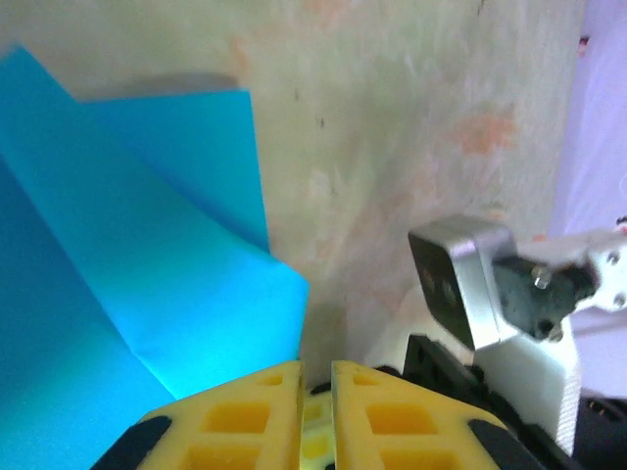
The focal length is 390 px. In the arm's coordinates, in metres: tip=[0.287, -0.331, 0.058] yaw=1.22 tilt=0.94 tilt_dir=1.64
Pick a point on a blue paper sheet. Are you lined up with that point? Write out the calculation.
Blue paper sheet: pixel (146, 273)
Spot straight below the gripper: (219, 314)
Error right in the picture ≈ -0.021 m
Error up in the picture ≈ 0.018 m
Picture right, in the arm's axes = (cos(yaw), sin(yaw)) = (cos(1.22), sin(1.22)) = (0.344, 0.939)
Picture up, in the arm's axes = (-sin(yaw), cos(yaw)) = (-0.939, 0.344)
Move = error right * picture right + error up * picture up = -0.021 * (0.344, 0.939) + 0.018 * (-0.939, 0.344) = (-0.024, -0.014) m
Target = tip + move = (0.287, -0.331) + (-0.024, -0.014) = (0.263, -0.345) m
Distance to move = sqrt((-0.024)^2 + (-0.014)^2) = 0.028 m
Lined up (within 0.02 m)? 0.028 >= 0.02, so no
